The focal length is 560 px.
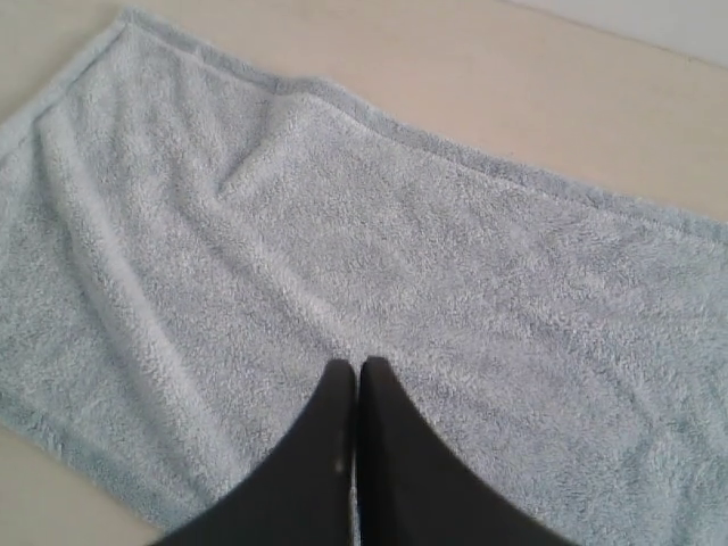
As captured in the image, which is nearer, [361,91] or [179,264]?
[179,264]

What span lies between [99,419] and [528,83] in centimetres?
43.2

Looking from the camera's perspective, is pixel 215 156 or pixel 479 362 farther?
pixel 215 156

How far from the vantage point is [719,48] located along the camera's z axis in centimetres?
50.7

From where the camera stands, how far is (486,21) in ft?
1.782

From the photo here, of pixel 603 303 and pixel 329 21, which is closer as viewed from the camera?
pixel 603 303

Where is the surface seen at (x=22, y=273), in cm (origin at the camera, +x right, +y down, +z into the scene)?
(-24.4, 1.7, 40.7)

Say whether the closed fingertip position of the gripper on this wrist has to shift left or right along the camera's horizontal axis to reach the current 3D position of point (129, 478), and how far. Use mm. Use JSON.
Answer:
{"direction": "left", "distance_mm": 141}

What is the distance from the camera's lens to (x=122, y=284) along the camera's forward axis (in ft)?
1.321

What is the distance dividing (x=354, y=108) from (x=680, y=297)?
293 millimetres

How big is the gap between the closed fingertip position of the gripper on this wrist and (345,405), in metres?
0.027

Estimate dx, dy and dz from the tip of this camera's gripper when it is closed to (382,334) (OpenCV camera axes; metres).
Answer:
(0.015, 0.027, 0.269)

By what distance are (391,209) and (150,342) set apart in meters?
0.200

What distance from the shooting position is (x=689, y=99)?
49.9 centimetres

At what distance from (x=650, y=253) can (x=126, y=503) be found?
0.395m

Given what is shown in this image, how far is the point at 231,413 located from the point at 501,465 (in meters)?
0.173

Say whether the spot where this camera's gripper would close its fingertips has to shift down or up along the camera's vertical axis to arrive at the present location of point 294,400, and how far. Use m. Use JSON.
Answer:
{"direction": "down", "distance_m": 0.067}

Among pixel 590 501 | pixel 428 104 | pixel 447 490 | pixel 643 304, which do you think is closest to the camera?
pixel 447 490

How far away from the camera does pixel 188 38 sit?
52.1 centimetres

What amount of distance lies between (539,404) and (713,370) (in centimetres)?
12.3

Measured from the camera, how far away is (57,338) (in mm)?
385

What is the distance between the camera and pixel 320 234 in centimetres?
42.7

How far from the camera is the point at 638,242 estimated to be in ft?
1.404

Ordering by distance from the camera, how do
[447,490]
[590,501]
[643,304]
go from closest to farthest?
[447,490]
[590,501]
[643,304]

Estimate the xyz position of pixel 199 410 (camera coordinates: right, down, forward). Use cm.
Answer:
(-10.4, 10.3, 36.2)

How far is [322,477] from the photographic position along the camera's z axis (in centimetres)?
7.3

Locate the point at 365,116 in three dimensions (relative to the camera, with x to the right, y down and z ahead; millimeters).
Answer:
(3, -114, 480)
